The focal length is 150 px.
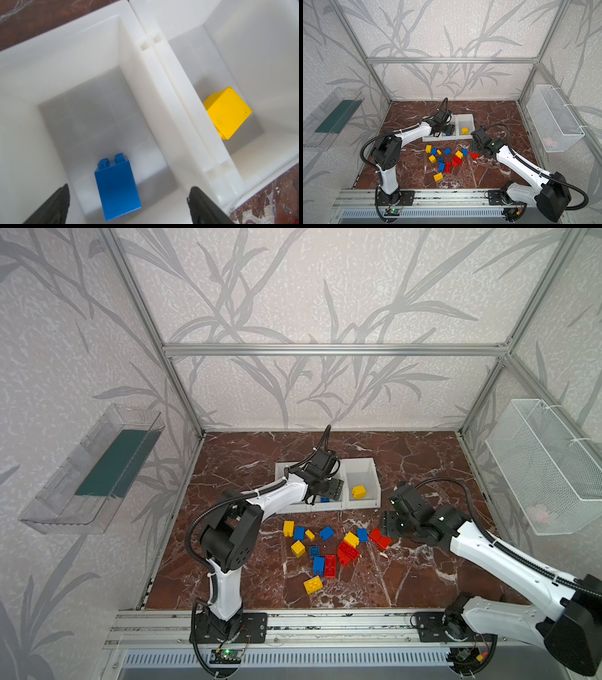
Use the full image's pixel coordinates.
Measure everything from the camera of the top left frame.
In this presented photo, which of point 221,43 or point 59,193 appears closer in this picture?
point 59,193

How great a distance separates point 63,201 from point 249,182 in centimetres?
14.6

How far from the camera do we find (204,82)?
193 millimetres

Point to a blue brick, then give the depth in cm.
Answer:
(116, 192), 12.7 cm

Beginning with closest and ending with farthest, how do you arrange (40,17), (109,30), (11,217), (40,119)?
1. (11,217)
2. (109,30)
3. (40,119)
4. (40,17)

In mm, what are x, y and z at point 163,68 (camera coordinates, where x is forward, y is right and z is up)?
(103, 9, 27)

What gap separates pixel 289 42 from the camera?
0.465 ft

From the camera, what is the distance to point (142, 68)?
10.5cm

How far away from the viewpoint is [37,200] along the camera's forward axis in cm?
8.9

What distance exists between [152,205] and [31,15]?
9.68 inches

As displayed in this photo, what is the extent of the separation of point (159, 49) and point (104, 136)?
0.338 feet

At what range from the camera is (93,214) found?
0.487 ft

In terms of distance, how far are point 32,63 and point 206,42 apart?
191 mm

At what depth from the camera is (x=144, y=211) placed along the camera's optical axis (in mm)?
159

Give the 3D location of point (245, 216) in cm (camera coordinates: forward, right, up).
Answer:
(18.6, 10.3, -10.8)

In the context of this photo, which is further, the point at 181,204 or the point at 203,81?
the point at 203,81

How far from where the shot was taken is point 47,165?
0.120m

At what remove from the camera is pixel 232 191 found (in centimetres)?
10.1
